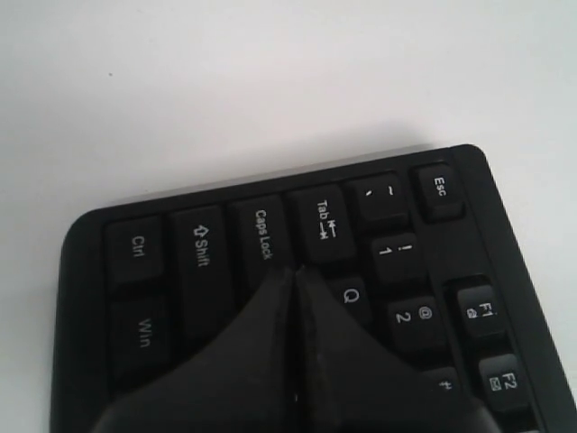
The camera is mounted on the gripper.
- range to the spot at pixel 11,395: 13 centimeters
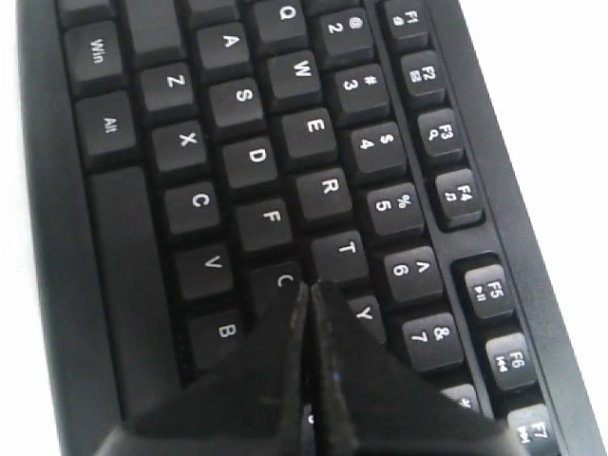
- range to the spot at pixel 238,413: 6 centimeters
